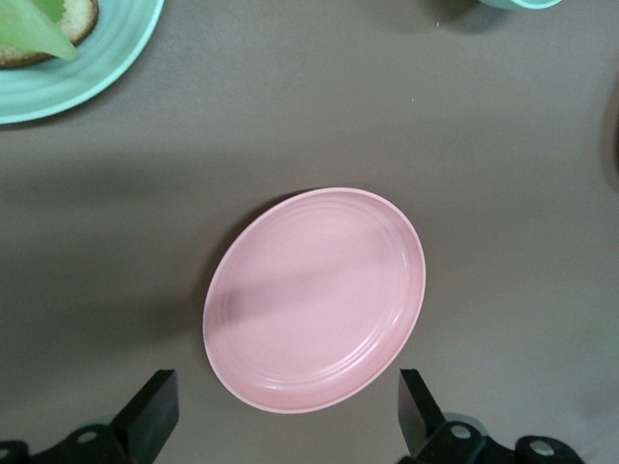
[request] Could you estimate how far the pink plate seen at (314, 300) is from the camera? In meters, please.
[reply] approx. 0.325 meters
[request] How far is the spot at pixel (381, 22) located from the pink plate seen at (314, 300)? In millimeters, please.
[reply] approx. 227 millimeters
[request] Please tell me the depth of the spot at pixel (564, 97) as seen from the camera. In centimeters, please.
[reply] approx. 39.1 centimeters
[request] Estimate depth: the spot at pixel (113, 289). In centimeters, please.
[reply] approx. 25.3 centimeters
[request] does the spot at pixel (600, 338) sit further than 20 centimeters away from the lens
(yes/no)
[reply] yes
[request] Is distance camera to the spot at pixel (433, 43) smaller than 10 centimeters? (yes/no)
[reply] no
